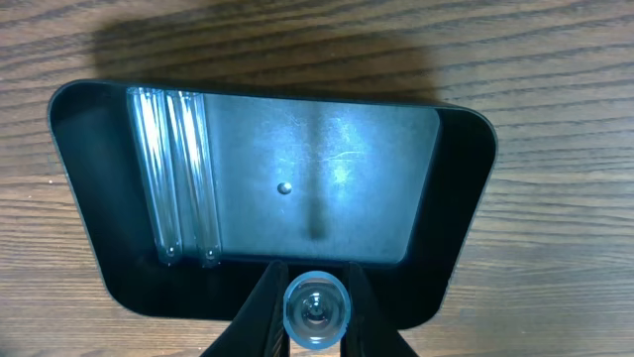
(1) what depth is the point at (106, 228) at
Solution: 16.3 centimetres
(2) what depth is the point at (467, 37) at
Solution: 15.3 centimetres
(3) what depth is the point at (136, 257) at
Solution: 18.7 centimetres
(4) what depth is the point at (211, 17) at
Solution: 14.8 centimetres
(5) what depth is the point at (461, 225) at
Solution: 15.7 centimetres
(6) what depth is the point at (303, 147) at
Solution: 17.7 centimetres
